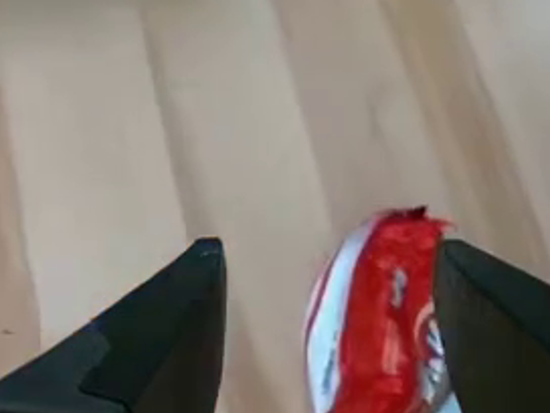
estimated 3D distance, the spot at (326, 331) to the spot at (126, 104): 8.9 cm
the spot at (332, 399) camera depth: 17.9 cm
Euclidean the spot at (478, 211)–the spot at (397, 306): 6.2 cm
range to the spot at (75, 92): 19.2 cm
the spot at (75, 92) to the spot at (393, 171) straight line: 10.5 cm
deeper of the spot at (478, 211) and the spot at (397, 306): the spot at (478, 211)
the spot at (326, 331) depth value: 18.6 cm
